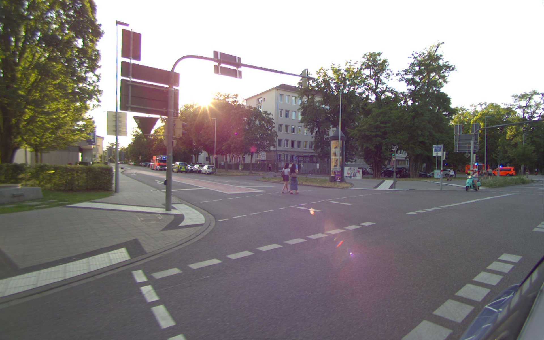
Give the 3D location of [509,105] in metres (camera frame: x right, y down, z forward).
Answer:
(62.57, -15.32, 73.15)

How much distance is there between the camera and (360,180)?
3040 centimetres

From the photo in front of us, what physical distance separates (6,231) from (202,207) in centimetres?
561

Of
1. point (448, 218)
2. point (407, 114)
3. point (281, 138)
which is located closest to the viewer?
point (448, 218)

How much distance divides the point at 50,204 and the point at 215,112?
42.1 m

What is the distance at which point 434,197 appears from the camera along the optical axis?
47.7 feet

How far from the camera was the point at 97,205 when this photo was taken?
9.68m

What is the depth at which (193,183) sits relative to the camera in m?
22.5

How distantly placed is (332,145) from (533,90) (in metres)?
76.9

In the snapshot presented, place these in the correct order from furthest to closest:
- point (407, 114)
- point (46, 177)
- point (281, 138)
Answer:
1. point (281, 138)
2. point (407, 114)
3. point (46, 177)

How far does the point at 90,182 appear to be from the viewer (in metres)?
14.0

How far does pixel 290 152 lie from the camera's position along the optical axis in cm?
6348

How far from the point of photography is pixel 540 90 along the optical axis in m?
69.6

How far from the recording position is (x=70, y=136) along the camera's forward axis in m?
26.8

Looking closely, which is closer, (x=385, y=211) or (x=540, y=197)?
(x=385, y=211)

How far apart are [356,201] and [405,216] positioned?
340 cm

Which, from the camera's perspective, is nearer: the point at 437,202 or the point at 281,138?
the point at 437,202

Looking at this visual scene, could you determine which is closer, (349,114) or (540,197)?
(540,197)

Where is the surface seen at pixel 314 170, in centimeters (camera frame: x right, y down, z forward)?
(898, 67, 5451)

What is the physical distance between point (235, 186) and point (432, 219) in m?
13.8

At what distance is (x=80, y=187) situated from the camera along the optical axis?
1385cm

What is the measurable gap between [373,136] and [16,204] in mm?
36708

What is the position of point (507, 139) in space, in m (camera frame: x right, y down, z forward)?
(62.76, -6.80, 73.69)
